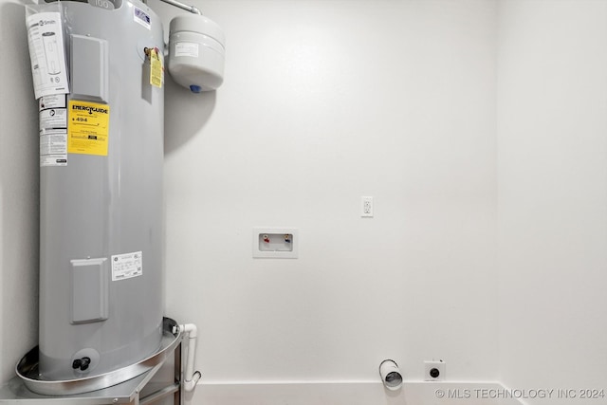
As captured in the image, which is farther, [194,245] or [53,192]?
[194,245]

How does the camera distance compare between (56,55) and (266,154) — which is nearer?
(56,55)

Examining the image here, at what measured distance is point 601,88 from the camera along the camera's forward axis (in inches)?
33.9

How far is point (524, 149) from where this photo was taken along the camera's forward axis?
1155 millimetres

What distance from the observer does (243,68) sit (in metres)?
1.24

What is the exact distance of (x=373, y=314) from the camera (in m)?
1.27

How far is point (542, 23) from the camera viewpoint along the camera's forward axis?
107cm

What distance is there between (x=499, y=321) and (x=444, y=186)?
2.47 ft

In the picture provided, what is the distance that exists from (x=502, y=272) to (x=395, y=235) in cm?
57

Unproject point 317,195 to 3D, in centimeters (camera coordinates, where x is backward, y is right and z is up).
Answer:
(-126, 7, 3)

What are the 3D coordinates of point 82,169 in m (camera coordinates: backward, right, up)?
(-0.77, -0.68, 0.10)

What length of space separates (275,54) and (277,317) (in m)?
1.32

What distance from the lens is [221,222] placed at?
4.05 ft

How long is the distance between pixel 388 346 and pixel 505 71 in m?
1.52

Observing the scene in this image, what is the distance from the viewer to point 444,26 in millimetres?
1289

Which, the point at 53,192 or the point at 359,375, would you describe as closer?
the point at 53,192

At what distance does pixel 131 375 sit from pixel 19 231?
61cm

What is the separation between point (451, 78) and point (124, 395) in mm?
1873

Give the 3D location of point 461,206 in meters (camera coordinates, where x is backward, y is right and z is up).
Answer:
(-1.29, 0.82, -0.02)

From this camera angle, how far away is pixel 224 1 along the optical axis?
4.02ft

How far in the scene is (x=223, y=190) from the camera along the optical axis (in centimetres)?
123
